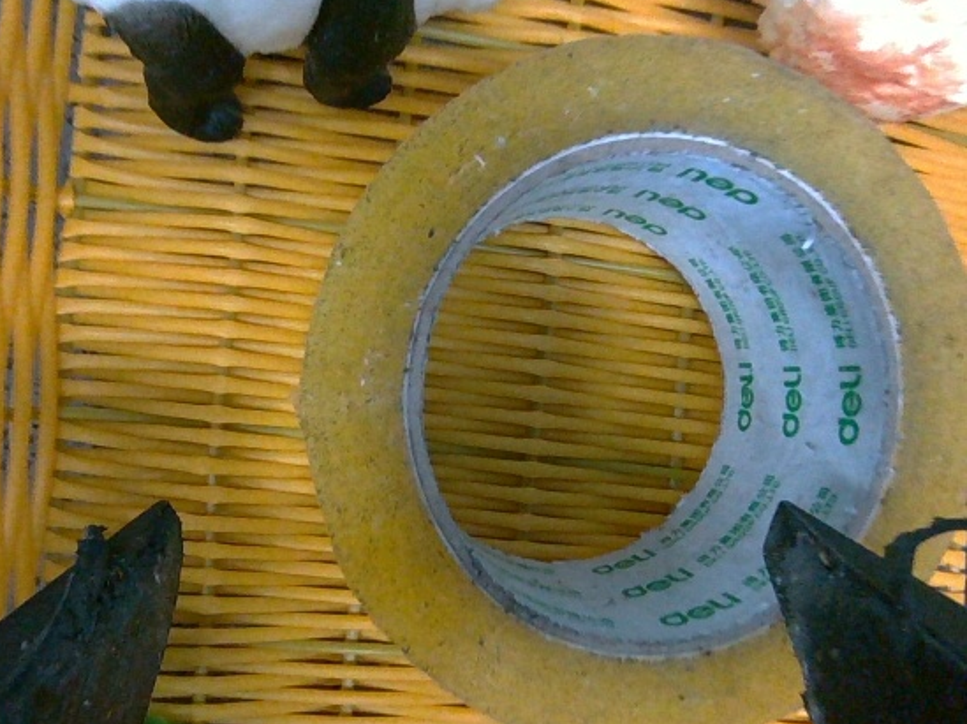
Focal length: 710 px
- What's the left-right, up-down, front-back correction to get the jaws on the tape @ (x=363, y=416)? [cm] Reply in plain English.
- Move 1.6cm left, 1.4cm up and 0.8cm forward.
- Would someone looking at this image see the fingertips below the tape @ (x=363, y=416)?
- Yes.
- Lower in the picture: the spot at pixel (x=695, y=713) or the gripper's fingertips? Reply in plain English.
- The spot at pixel (x=695, y=713) is lower in the picture.
